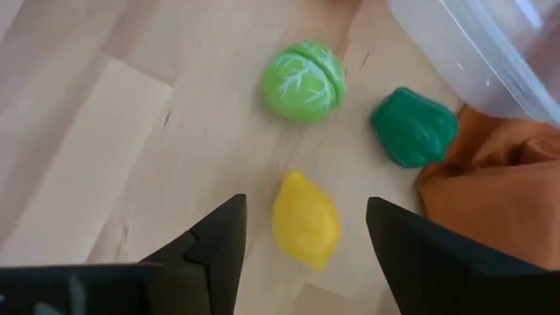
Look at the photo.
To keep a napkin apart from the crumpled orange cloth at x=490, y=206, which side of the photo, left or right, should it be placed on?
left
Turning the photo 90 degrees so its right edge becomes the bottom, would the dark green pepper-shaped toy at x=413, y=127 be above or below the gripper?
below
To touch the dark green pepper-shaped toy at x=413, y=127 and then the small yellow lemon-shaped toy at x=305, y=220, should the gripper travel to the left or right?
left
